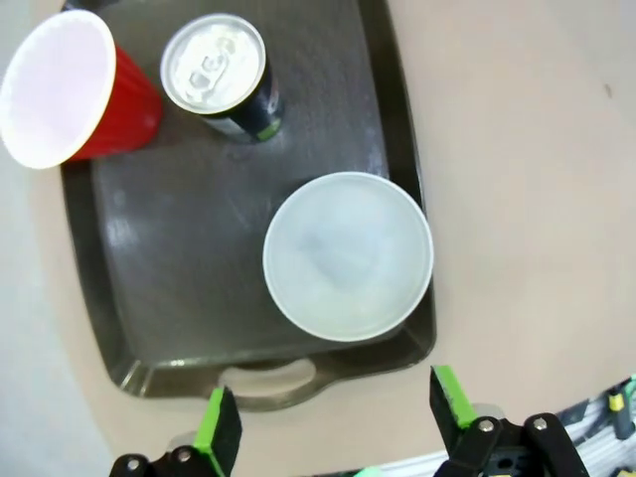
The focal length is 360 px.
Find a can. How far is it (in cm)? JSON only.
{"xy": [217, 77], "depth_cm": 15.1}
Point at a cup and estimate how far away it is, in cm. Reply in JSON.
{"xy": [78, 101], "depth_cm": 15.7}
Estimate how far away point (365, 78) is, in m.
0.26
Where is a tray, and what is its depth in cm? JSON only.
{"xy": [171, 216], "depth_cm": 27.4}
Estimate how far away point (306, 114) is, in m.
0.27
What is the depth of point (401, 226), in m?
0.24
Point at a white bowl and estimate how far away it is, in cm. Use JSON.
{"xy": [348, 250], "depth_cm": 27.0}
